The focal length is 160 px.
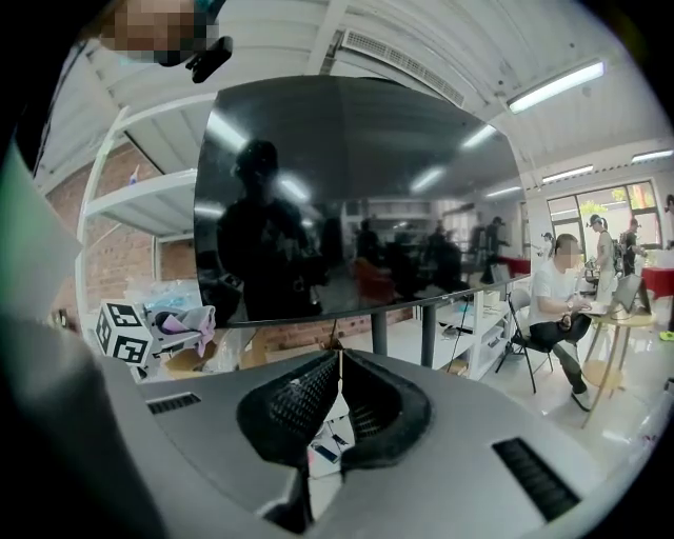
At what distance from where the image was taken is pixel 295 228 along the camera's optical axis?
336 millimetres

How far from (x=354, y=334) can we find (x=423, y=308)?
0.835 m

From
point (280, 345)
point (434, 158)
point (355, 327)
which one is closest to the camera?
point (434, 158)

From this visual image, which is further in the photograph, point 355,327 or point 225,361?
point 355,327

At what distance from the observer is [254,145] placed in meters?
0.300

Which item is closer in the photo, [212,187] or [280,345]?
[212,187]

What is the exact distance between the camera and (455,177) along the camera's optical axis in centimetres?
37.8

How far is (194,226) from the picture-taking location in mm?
297

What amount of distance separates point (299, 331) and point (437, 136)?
1.304 metres

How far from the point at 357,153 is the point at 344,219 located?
17.7 cm

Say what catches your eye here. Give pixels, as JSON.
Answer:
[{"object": "seated person", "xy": [552, 300]}]

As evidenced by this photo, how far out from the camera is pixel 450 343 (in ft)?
2.790

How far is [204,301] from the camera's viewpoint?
1.035 ft

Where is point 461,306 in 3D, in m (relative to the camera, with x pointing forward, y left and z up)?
(1.422, -1.298, -0.366)

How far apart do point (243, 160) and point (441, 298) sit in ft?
2.068

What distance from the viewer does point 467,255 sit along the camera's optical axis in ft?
1.333

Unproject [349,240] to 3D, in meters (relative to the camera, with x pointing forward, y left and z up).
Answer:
(0.356, -0.023, 0.072)

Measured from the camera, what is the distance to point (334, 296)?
1.191ft
